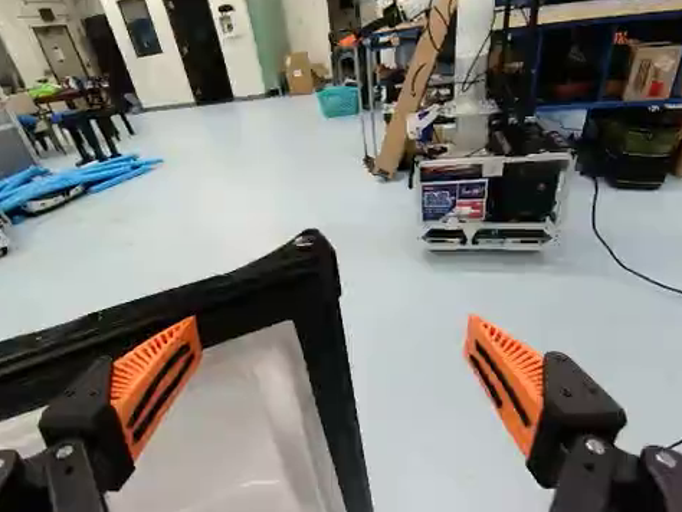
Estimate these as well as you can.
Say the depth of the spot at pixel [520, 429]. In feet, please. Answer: 0.4 feet
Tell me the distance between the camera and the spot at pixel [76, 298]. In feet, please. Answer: 5.4 feet
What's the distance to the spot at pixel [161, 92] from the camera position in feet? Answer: 23.7 feet
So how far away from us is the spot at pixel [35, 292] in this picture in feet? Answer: 5.7 feet
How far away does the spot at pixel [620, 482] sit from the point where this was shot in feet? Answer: 0.3 feet
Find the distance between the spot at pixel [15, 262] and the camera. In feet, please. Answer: 6.9 feet
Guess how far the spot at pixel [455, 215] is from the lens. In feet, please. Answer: 4.8 feet
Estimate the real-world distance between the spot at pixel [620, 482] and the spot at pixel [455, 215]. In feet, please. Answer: 4.7 feet
